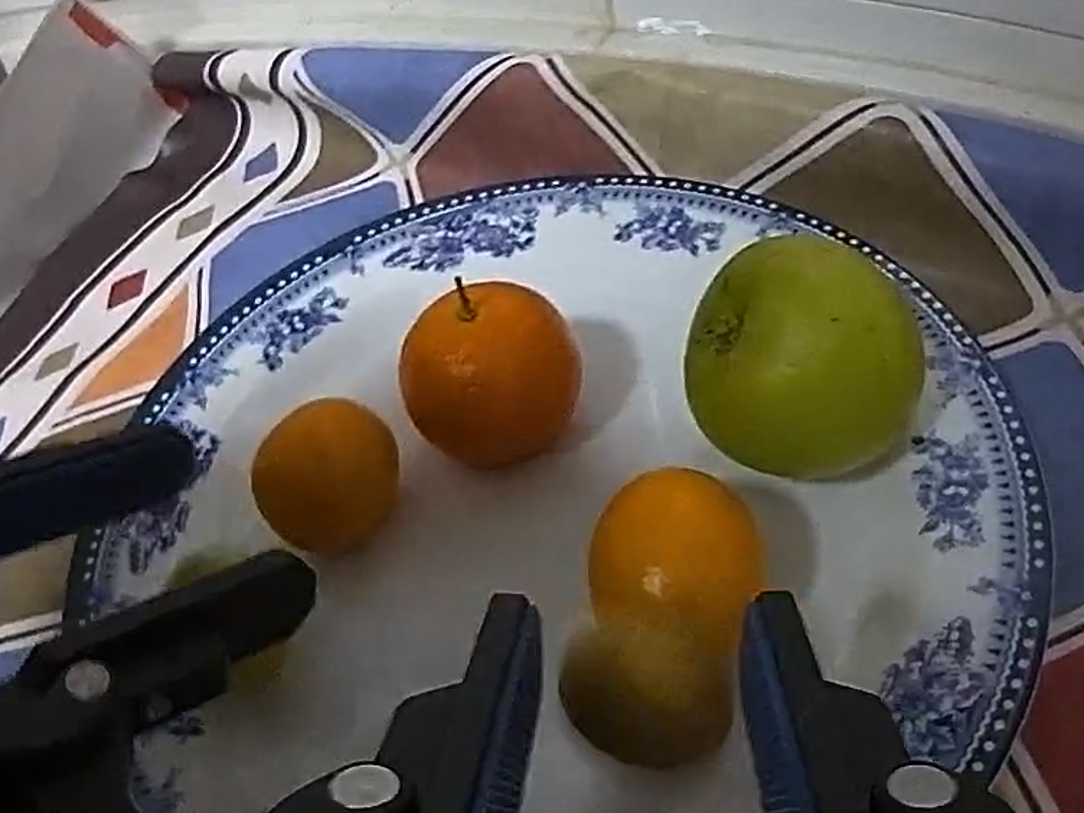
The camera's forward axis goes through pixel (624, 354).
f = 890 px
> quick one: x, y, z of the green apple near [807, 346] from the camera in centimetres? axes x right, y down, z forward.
3.1, -0.6, 16.3
